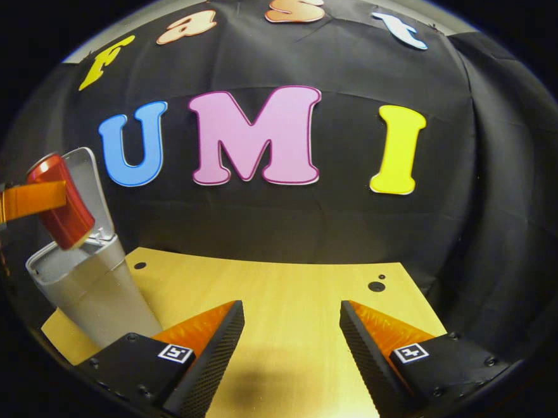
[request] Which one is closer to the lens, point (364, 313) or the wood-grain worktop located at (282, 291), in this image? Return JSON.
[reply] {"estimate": "point (364, 313)"}
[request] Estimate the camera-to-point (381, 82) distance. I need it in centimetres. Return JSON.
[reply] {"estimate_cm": 42.3}
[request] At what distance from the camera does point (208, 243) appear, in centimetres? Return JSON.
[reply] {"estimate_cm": 68.2}
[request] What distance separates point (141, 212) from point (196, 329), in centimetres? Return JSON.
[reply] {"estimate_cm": 73.2}
